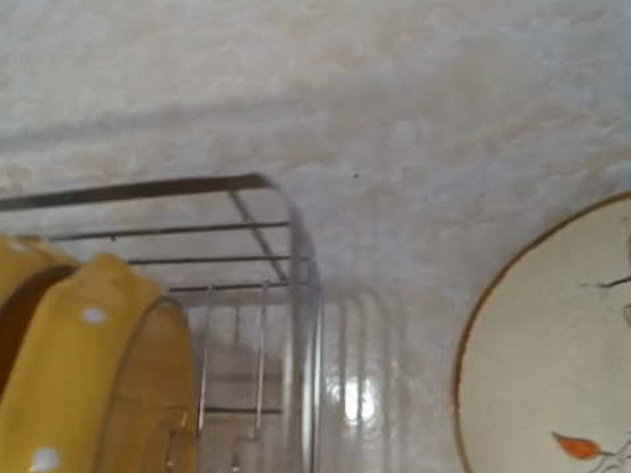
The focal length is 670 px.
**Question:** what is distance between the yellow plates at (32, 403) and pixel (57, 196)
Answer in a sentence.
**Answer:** The vector from the yellow plates at (32, 403) to pixel (57, 196) has a length of 0.141 metres.

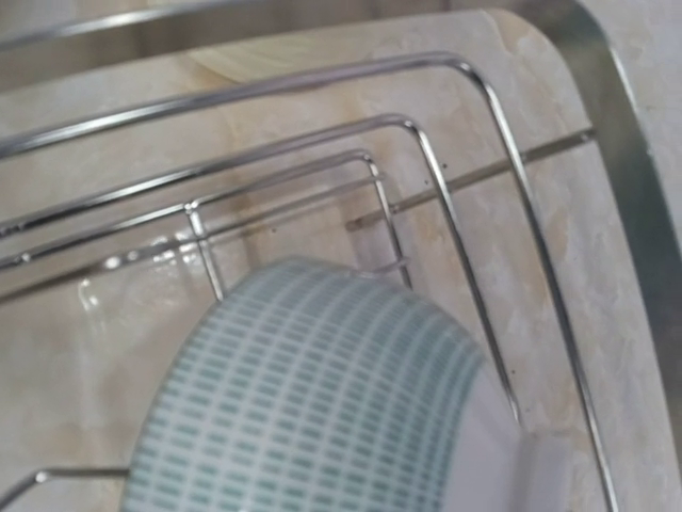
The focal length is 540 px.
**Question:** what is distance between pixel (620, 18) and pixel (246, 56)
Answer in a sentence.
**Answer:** The vector from pixel (620, 18) to pixel (246, 56) has a length of 0.235 metres.

